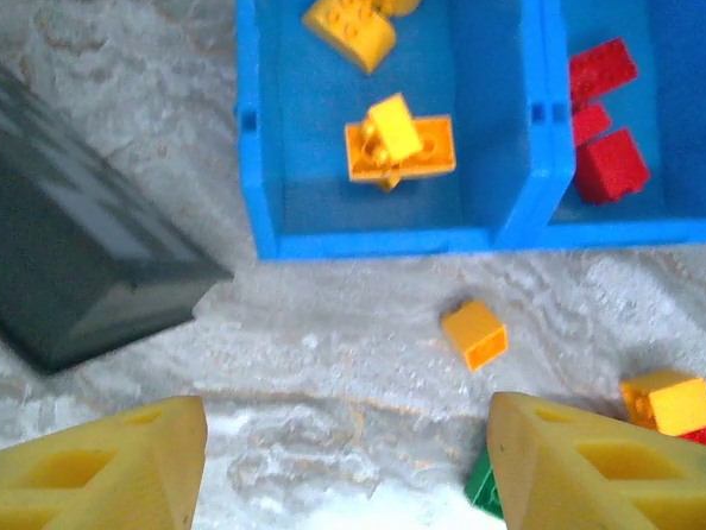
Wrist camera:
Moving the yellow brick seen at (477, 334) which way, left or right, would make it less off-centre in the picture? left
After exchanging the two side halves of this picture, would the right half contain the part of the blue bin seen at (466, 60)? no
